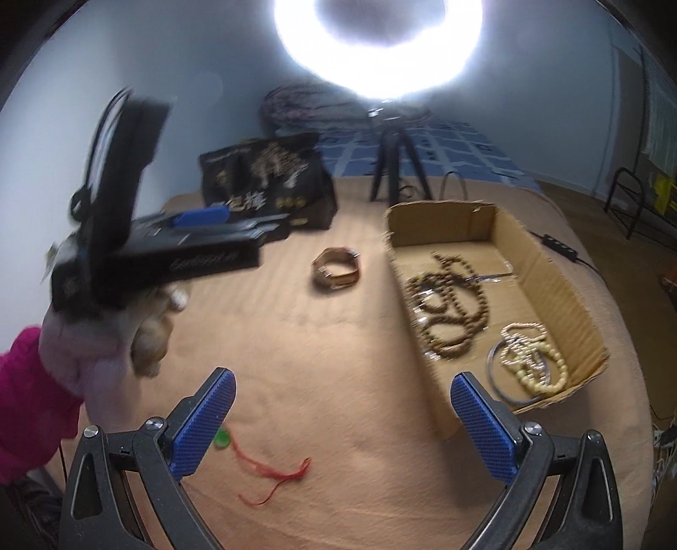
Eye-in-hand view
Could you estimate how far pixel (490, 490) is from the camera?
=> About 5.3 inches
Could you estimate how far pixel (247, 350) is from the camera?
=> About 10.1 inches
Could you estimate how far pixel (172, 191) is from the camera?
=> About 23.4 inches
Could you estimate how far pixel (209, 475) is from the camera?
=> About 6.6 inches
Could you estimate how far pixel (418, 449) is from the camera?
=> About 6.9 inches
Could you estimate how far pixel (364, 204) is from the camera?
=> About 17.5 inches
